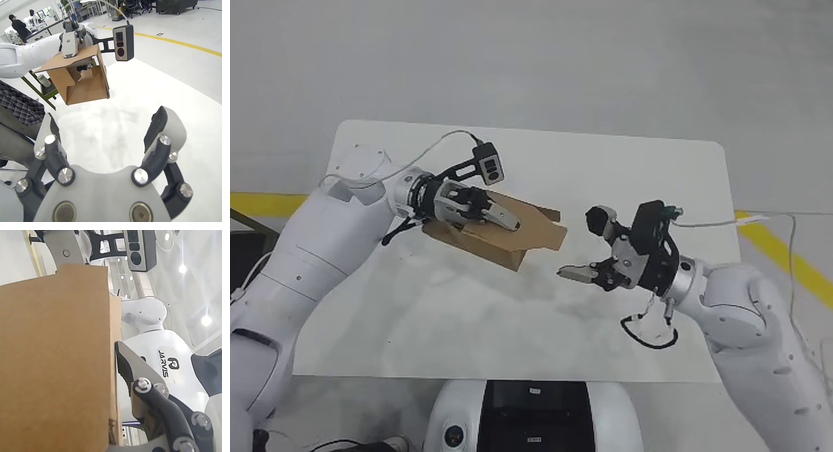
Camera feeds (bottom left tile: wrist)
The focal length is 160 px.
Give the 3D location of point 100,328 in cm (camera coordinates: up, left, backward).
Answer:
(0.6, 0.5, -7.4)

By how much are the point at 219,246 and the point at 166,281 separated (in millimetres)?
2023

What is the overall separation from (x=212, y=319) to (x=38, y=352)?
5421 millimetres

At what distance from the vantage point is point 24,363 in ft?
0.199

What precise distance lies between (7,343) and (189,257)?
597.7 centimetres

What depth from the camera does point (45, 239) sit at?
0.193 metres

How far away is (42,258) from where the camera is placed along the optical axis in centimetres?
319.1

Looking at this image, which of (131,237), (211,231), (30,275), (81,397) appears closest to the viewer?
(81,397)

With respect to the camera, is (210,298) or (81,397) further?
(210,298)

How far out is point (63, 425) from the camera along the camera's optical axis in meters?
0.047

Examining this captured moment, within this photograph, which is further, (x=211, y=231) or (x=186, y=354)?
(x=211, y=231)

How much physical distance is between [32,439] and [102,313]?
0.058 metres

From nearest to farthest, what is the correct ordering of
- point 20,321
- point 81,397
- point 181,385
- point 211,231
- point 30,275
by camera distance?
point 81,397 < point 20,321 < point 181,385 < point 30,275 < point 211,231

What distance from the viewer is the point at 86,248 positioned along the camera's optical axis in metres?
0.234

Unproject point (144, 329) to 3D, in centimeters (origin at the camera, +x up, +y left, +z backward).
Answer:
(4.0, -11.9, -55.6)

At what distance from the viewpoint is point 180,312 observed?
17.750 ft

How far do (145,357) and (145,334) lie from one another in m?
0.092

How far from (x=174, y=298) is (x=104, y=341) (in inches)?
240.93

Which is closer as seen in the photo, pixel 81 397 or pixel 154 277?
pixel 81 397

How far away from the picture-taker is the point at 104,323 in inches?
2.99

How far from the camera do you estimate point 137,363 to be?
0.324ft

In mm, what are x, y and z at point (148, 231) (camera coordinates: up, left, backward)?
(142, -48, -200)

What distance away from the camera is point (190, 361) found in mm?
425
